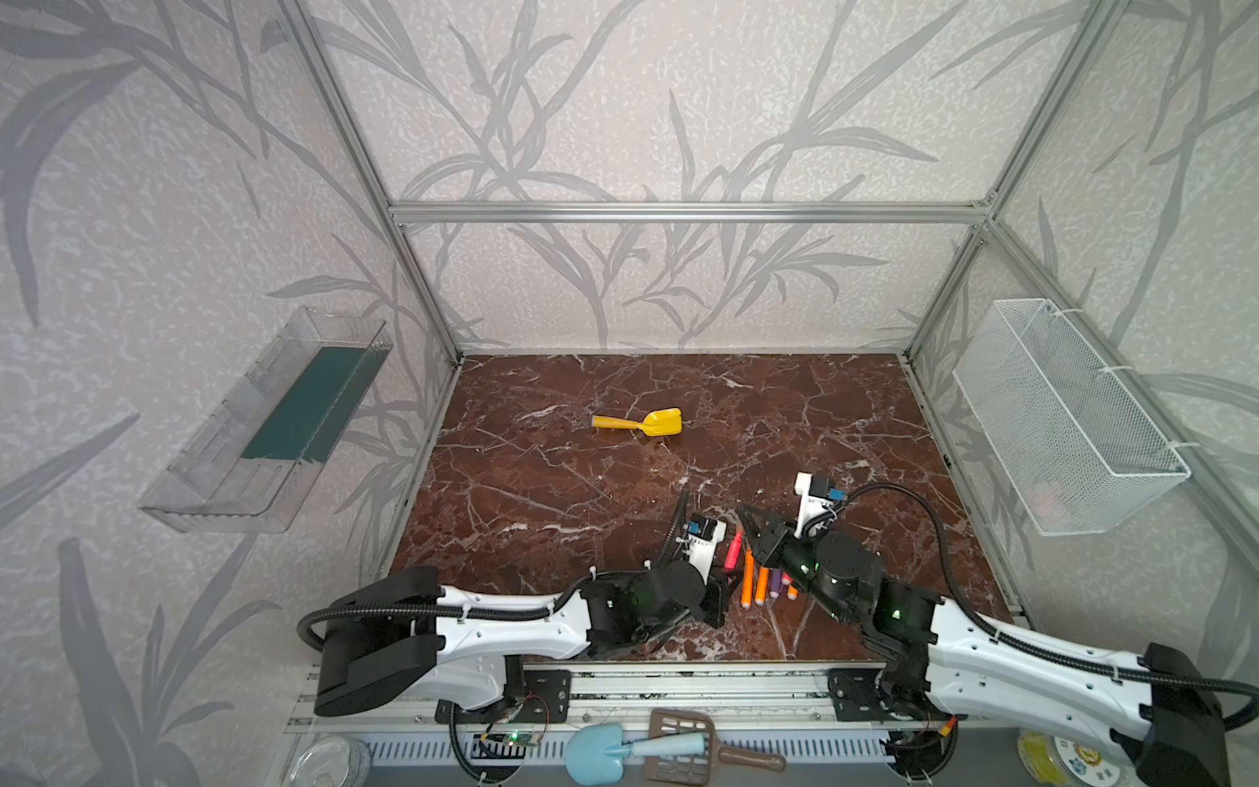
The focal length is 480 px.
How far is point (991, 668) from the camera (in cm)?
52.3
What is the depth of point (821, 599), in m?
0.62
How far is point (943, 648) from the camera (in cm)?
53.0
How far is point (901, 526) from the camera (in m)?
0.94
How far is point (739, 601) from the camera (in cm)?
84.5
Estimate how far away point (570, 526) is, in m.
0.94
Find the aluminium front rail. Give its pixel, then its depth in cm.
(864, 695), 74.6 cm
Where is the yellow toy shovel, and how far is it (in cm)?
(662, 422), 109.9 cm
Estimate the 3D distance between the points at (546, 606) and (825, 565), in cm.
31.6
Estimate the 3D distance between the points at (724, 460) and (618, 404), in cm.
28.3
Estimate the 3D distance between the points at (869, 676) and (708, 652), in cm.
25.5
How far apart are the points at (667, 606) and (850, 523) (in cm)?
51.8
